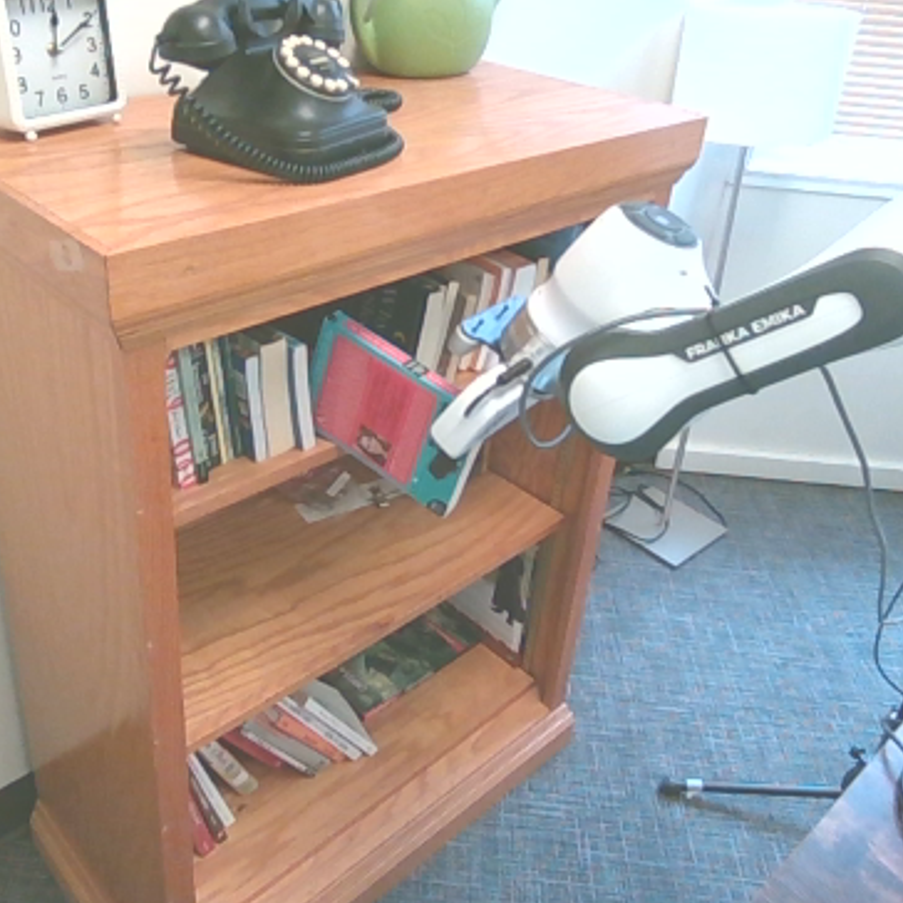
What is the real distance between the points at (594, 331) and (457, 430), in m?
0.142
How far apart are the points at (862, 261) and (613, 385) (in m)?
0.177
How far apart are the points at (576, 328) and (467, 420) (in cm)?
11.9
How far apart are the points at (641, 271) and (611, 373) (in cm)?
10.8
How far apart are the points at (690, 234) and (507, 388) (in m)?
0.194
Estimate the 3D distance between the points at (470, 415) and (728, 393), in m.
0.230
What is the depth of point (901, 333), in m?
0.626
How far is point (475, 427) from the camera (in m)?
0.850
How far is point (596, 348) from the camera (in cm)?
73.0
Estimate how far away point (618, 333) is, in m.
0.727
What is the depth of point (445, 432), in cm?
86.8
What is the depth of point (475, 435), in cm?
85.3
